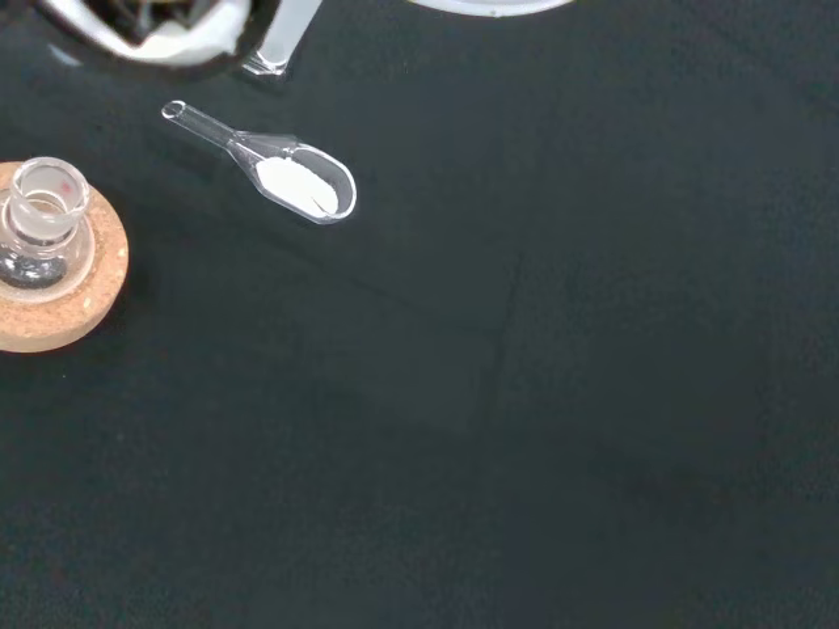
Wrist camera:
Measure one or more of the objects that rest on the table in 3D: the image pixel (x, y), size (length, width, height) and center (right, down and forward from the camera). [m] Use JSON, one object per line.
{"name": "clear glass scoop", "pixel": [294, 174], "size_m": [0.106, 0.031, 0.019], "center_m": [-0.083, -0.081, 0.423]}

